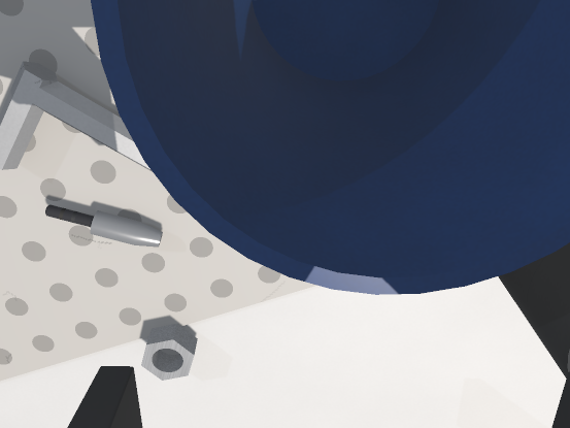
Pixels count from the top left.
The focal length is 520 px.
| closest between point (46, 75) and point (524, 47) | point (524, 47) |
| the nut at (167, 361) z distance from camera | 18.2 cm |
| d(the cup at (371, 105), the hex key at (60, 102)) | 8.0 cm |
